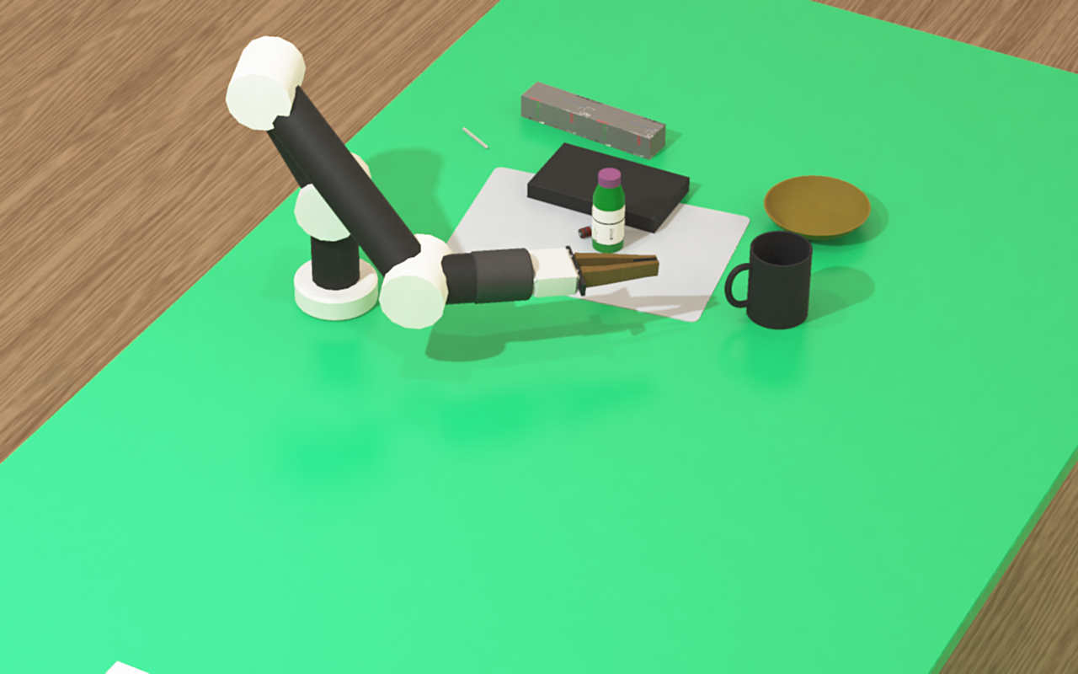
The point at (287,182) or the point at (848,602), farther from camera?
The point at (287,182).

For this image, is the mug near (776,280) less than 900 centimetres away from the camera?
Yes.

Estimate the camera's range to the bottle near (608,212).
About 437 centimetres.

Straight-line distance, the mug near (776,280) to the bowl near (817,206)?
About 30 centimetres.

What's the range from the camera to the box near (593,120)?
About 462 centimetres.

